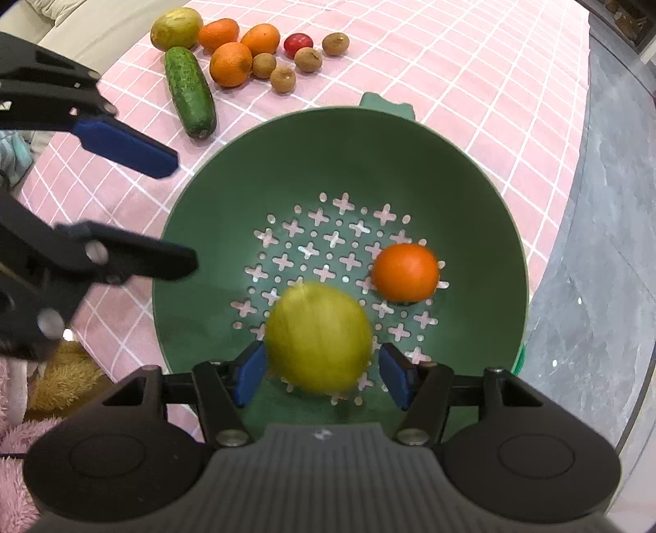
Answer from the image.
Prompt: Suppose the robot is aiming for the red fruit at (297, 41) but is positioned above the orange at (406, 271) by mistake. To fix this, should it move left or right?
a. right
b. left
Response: b

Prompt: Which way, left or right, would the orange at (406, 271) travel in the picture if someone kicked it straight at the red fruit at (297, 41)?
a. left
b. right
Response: a

